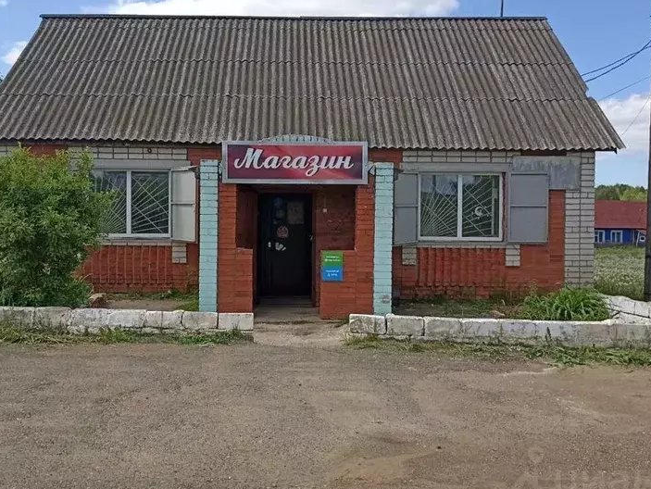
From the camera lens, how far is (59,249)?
881 centimetres

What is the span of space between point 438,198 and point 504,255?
1.50 meters

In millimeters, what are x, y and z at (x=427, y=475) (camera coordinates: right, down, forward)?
(622, 1416, 4488)

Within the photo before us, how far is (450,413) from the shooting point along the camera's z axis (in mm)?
5809

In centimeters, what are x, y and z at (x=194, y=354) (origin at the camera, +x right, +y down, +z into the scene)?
(-139, 115, 754)

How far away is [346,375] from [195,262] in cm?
606

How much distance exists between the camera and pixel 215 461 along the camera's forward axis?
15.1ft

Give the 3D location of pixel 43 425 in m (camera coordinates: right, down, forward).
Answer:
(-2.05, 1.32, 5.18)

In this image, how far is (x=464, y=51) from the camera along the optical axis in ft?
49.6

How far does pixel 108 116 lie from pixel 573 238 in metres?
8.40

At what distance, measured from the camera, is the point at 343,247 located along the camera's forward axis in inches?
450

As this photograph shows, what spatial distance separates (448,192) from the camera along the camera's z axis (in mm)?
12549

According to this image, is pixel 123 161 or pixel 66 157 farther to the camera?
pixel 123 161

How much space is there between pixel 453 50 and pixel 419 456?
1187cm

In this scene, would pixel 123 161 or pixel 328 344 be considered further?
pixel 123 161

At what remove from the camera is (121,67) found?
45.8ft

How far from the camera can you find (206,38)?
49.9 feet

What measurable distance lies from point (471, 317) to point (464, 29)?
25.8 ft

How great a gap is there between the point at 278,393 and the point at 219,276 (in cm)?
387

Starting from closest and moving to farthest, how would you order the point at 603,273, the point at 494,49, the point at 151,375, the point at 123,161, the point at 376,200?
the point at 151,375 → the point at 376,200 → the point at 123,161 → the point at 494,49 → the point at 603,273

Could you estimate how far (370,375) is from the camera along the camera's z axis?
6915mm

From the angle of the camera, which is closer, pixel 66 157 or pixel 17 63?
pixel 66 157

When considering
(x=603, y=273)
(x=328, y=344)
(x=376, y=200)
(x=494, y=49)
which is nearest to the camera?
(x=328, y=344)
